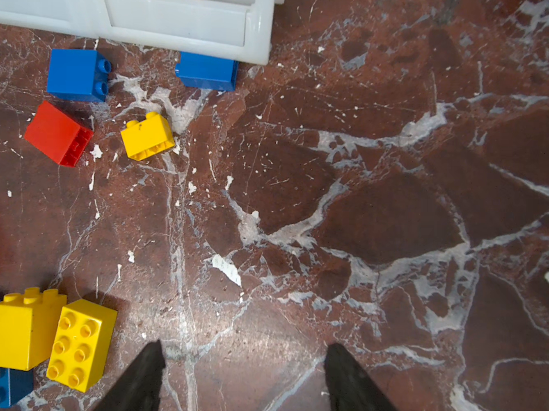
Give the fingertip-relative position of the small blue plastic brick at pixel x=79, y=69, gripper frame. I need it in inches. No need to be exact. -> left: 5, up: 3, forward: 6
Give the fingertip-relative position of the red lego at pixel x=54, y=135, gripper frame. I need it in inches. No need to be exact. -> left: 5, up: 1, forward: 6
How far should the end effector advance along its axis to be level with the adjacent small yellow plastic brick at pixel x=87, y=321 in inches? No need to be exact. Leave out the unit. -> 3
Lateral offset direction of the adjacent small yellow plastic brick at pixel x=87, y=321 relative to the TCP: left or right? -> left
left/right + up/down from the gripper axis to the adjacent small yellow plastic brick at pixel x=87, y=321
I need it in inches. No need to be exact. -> left: 4, down: 3
